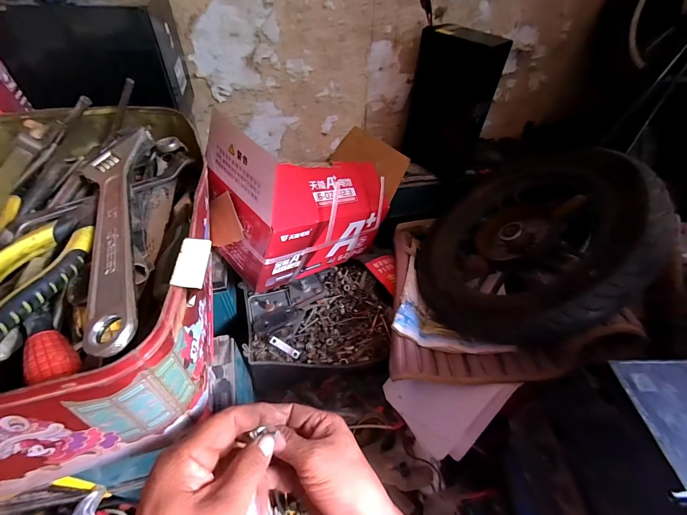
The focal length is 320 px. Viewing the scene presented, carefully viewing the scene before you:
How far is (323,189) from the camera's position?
550 mm

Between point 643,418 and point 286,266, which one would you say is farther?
point 286,266

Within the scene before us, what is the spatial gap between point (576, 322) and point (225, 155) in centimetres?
54.5

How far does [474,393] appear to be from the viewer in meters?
0.50

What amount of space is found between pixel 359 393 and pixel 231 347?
0.901 feet

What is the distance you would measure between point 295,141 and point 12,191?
51.3cm

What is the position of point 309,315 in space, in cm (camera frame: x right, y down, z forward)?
(-6.8, 11.6, 63.3)

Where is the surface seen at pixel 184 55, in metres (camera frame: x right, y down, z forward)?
(-0.281, -0.357, 0.565)

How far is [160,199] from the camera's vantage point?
0.37m

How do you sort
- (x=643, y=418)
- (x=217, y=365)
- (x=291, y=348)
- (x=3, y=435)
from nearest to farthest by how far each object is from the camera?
(x=3, y=435) < (x=643, y=418) < (x=217, y=365) < (x=291, y=348)

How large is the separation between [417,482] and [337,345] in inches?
10.60

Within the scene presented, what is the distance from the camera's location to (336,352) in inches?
23.70

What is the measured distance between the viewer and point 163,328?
0.21 m

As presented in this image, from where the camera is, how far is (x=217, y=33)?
1.840 feet

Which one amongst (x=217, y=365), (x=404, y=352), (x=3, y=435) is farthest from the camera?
(x=404, y=352)

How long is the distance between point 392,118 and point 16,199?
660 mm

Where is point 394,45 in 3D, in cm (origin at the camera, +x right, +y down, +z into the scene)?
(10.2, -42.2, 63.5)

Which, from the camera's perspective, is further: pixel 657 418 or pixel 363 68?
pixel 363 68

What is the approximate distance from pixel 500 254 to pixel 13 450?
24.25 inches

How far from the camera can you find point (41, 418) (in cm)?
19.4

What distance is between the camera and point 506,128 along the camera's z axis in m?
0.86

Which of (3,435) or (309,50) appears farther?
(309,50)

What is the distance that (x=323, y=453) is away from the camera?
292 millimetres
